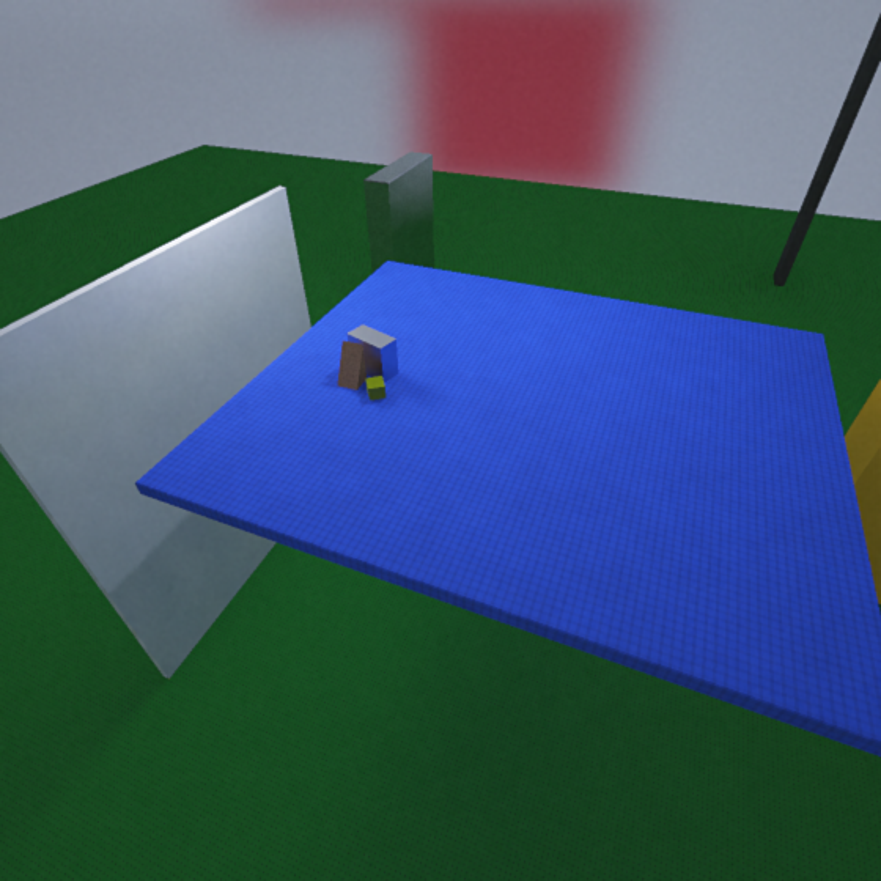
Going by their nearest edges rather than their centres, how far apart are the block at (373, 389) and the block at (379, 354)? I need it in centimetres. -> ~1.4 cm
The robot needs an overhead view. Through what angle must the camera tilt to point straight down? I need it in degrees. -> ~49°
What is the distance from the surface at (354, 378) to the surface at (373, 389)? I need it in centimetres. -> ~6.2 cm
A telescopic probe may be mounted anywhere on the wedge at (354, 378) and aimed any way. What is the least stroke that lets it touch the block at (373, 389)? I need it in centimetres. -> ~1.8 cm
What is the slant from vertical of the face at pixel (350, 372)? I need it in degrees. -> ~28°
